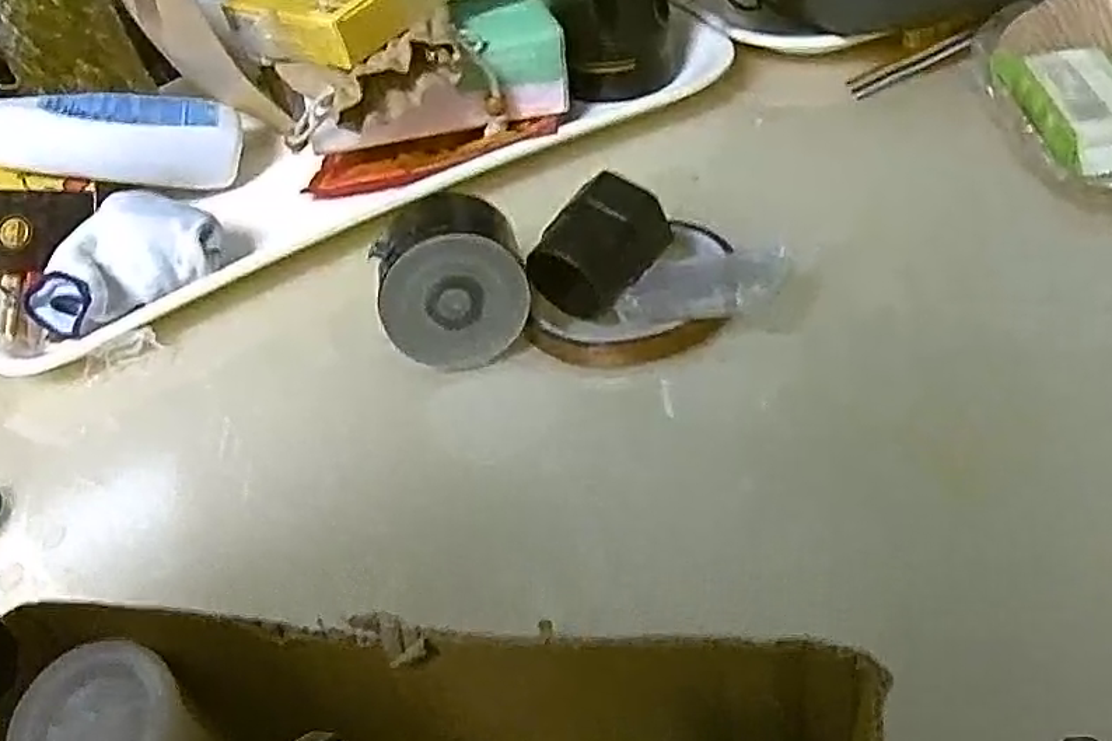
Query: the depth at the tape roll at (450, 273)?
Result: about 37.4 centimeters
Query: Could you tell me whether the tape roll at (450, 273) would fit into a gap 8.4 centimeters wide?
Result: yep
